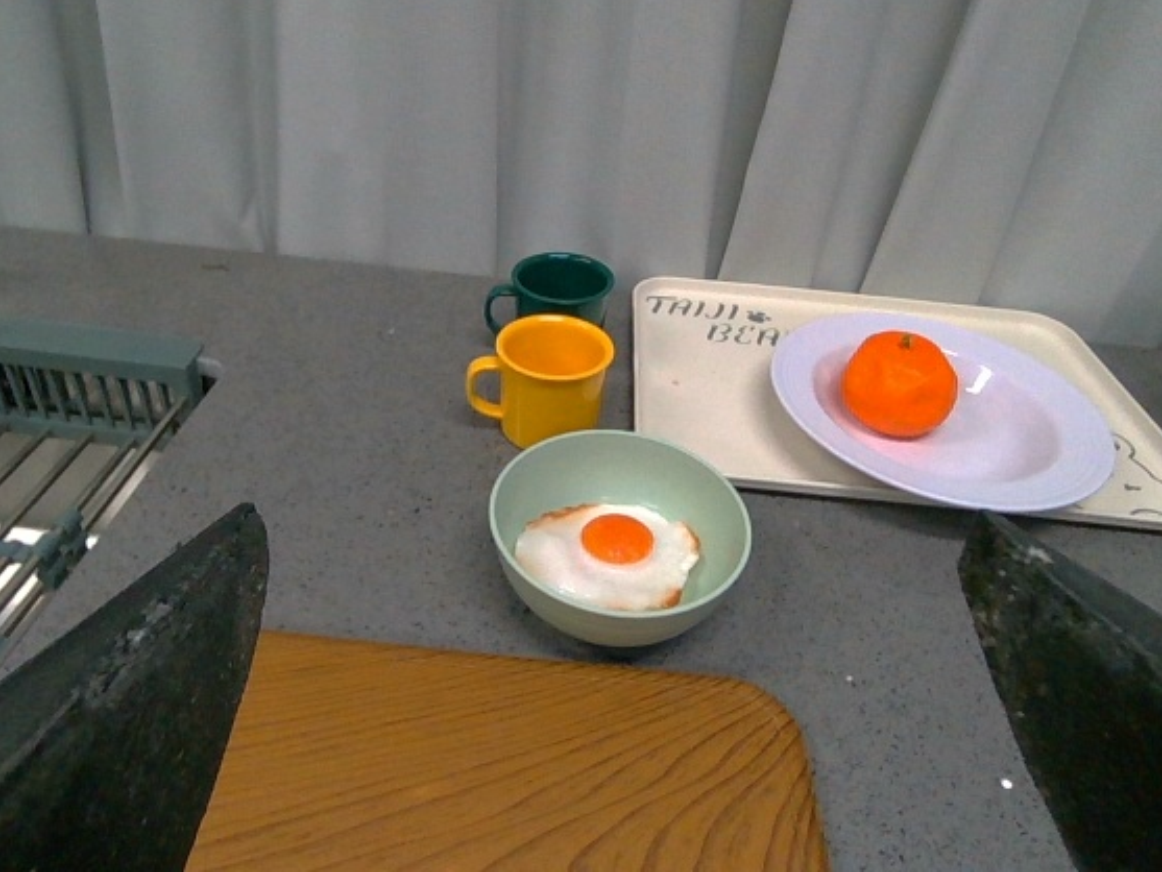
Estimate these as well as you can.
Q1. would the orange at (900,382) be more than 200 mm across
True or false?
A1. False

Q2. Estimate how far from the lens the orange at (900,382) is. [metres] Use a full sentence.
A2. From the lens, the orange at (900,382) is about 0.550 m away.

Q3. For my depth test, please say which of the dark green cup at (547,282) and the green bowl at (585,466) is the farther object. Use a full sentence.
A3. As for the dark green cup at (547,282) and the green bowl at (585,466), the farther away is the dark green cup.

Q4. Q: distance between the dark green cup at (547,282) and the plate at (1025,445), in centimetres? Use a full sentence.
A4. Going straight from the dark green cup at (547,282) to the plate at (1025,445) covers 36.4 cm.

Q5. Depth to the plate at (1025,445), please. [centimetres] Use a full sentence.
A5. Relative to the camera, the plate at (1025,445) sits at a depth of 58.7 cm.

